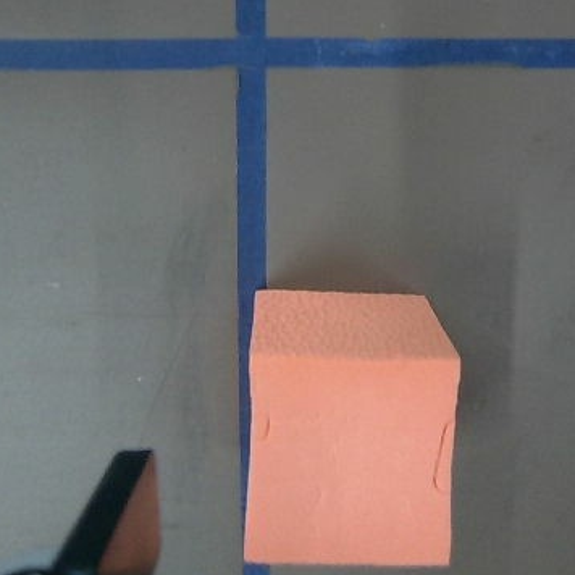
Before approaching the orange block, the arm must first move 4 mm left and 4 mm up.
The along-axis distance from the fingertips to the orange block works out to 46 mm.
